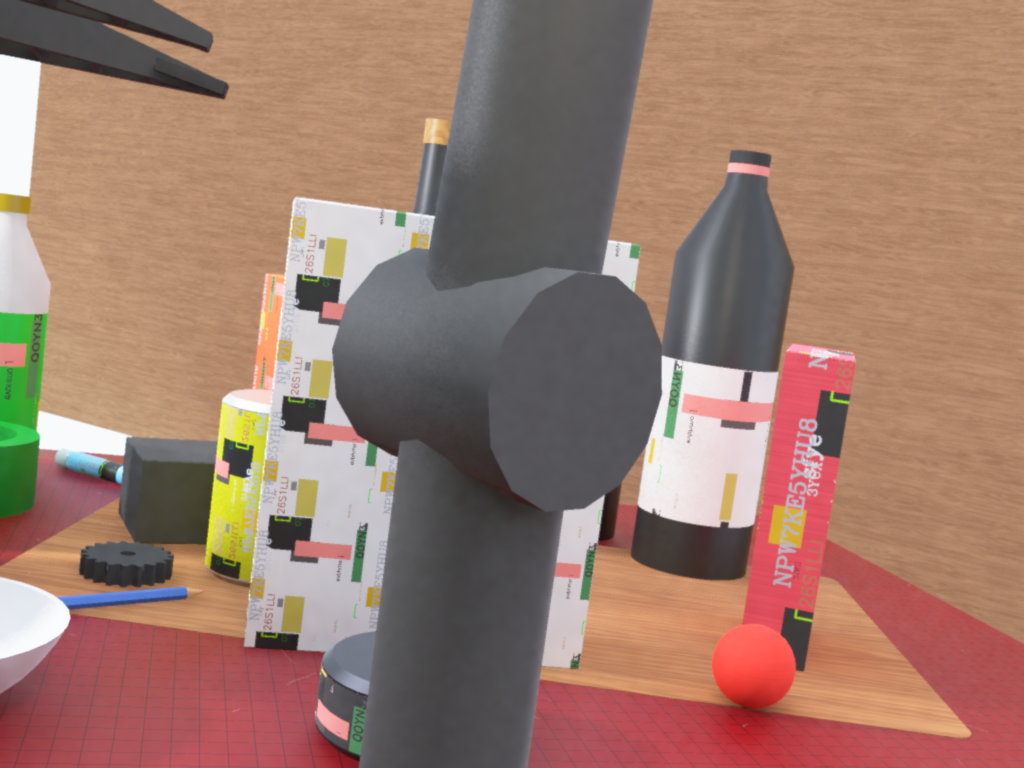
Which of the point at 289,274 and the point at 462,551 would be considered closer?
the point at 462,551

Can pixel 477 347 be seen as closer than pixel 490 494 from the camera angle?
Yes

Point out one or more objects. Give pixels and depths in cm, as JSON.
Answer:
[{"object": "box", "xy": [167, 489], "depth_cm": 78.3}, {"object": "ball", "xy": [753, 666], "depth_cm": 61.3}]

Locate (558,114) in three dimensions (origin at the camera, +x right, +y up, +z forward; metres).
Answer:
(0.013, 0.074, 0.335)

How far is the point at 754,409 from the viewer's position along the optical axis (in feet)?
2.876

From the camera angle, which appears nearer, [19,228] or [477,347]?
[477,347]

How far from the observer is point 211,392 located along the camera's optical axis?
5.235m

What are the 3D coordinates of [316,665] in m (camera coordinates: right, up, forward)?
(-0.098, -0.142, 0.611)

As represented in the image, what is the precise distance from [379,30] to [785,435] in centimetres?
433.1

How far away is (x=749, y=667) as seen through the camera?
614 millimetres

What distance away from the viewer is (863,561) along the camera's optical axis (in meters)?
1.018

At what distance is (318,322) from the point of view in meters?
0.605

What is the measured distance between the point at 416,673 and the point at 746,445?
1.852 feet

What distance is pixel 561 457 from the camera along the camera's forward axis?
1.106ft

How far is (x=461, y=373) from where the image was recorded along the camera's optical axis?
0.324m

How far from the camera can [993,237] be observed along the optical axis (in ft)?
11.930

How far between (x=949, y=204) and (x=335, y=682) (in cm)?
354.5

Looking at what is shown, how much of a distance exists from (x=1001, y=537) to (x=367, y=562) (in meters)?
3.415
